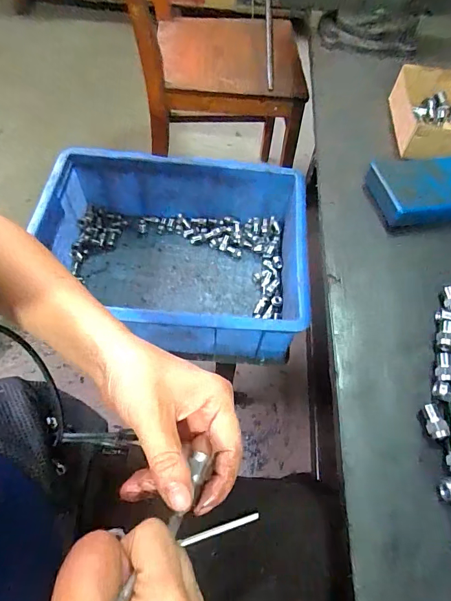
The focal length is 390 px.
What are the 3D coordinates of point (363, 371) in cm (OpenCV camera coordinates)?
(13.3, 6.9, 37.1)

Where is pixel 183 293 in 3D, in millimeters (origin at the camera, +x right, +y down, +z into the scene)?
(-73, -13, 668)

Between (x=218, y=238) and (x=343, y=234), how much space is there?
0.30 m

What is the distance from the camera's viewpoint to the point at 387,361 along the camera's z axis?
1.239ft

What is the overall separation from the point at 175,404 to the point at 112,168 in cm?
53.7

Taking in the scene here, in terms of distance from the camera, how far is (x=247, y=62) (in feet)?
3.01

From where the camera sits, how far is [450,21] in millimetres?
680

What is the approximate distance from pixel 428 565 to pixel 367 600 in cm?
5.3

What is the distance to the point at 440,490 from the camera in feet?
1.02

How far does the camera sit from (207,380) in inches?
9.79

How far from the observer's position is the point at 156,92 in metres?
0.89

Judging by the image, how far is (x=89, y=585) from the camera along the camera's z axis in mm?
178

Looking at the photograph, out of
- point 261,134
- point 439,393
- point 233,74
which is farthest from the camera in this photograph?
point 261,134

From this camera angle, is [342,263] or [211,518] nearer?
[211,518]

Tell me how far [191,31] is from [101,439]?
1.02m

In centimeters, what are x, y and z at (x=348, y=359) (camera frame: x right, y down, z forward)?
(12.1, 5.8, 37.9)

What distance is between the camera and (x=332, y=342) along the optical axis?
390mm

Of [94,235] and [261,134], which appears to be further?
[261,134]

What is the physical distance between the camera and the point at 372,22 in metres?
0.67

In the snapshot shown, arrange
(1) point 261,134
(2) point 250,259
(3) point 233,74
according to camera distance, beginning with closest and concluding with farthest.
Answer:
(2) point 250,259, (3) point 233,74, (1) point 261,134

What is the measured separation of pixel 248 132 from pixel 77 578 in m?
1.50

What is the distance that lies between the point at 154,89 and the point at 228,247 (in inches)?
17.98

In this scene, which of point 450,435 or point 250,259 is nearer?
point 450,435
